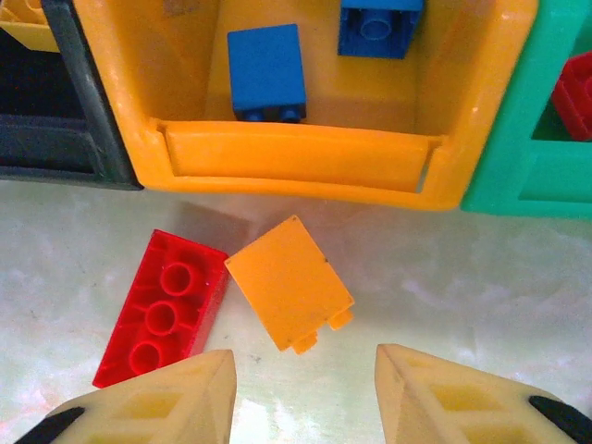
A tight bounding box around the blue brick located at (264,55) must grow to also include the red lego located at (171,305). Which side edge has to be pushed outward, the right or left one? left
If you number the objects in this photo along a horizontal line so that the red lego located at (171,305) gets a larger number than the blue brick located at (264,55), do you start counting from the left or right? right
